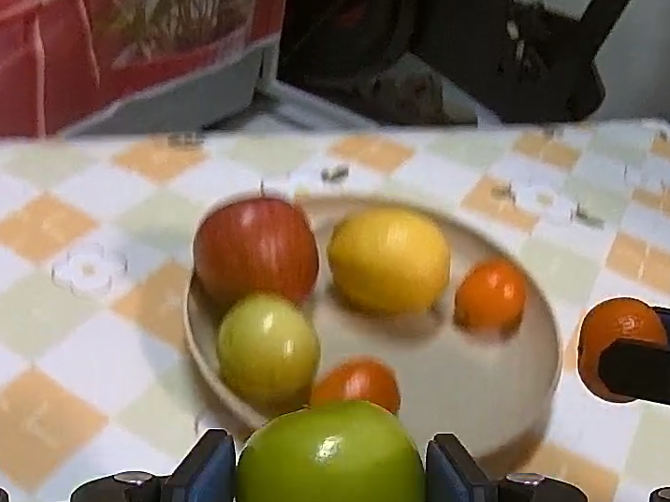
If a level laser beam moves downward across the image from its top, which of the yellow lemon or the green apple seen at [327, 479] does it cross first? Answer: The yellow lemon.
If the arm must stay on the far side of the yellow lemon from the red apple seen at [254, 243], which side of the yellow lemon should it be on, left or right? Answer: Right.
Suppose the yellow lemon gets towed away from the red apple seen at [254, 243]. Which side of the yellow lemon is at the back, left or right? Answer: Left.
